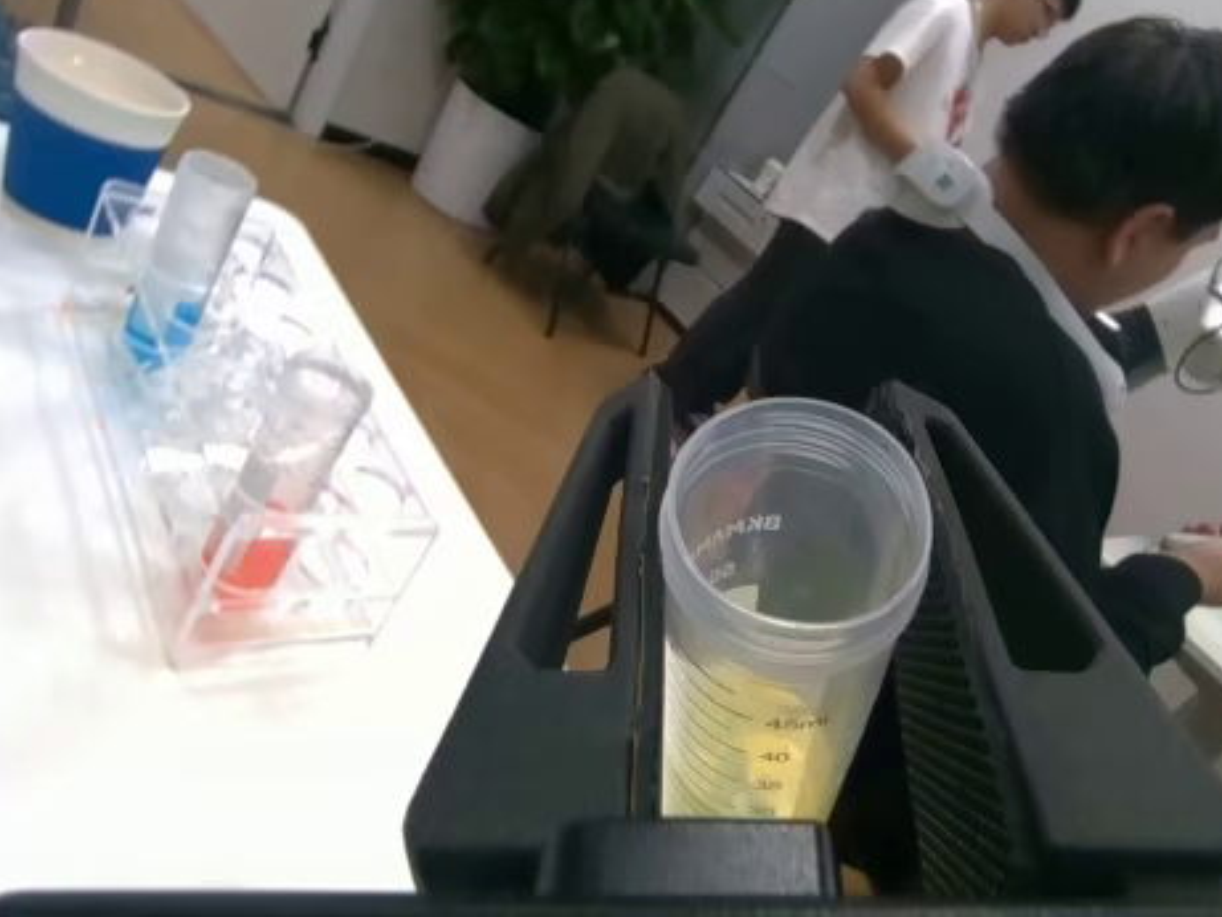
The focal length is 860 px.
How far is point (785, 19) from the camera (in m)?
3.01
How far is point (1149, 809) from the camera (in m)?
0.07
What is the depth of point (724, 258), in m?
3.12
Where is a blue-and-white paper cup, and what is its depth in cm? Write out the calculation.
Location: (102, 109)
Edge pixels: (40, 213), (114, 49)
Size in pixels = √((114 - 40)² + (213 - 49)²) = 180 px
Real size ≈ 10.1 cm
Distance from the camera = focal length · real size / size in pixels = 860 · 10.1 / 180 = 48.3 cm
